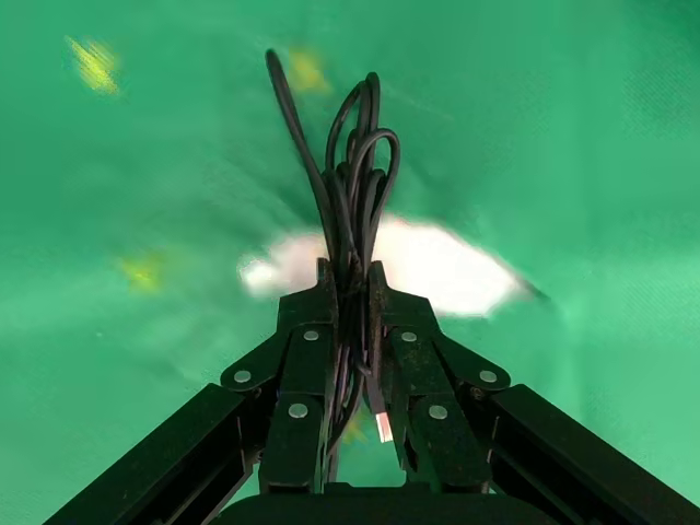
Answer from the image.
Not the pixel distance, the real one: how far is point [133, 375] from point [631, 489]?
16.1 centimetres.
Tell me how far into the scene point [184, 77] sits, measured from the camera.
16.7 centimetres.
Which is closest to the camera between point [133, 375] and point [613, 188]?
Point [133, 375].
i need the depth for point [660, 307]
21.9 centimetres.
